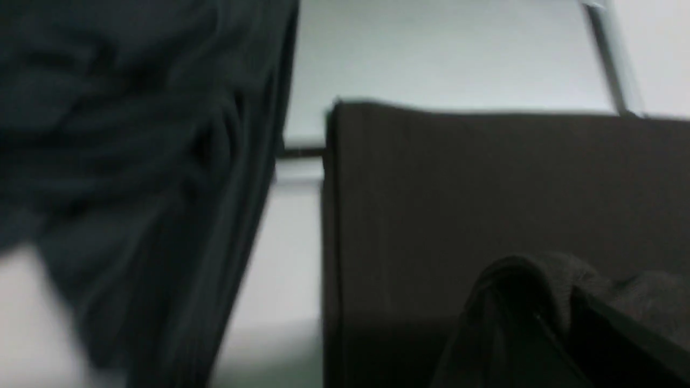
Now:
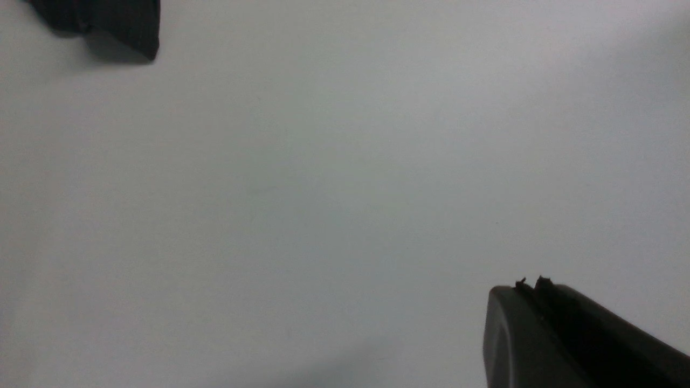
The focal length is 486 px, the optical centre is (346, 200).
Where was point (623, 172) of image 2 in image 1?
out of view
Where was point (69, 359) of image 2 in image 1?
out of view
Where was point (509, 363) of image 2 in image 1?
on the gripper
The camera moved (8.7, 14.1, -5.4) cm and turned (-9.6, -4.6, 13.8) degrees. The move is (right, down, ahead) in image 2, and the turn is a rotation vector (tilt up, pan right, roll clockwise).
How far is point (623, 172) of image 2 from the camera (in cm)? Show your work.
Same point in image 1: out of view, so can't triangulate
Estimated depth ≈ 28.4 cm
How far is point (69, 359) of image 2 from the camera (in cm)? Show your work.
Same point in image 1: out of view, so can't triangulate
Estimated depth ≈ 24.9 cm
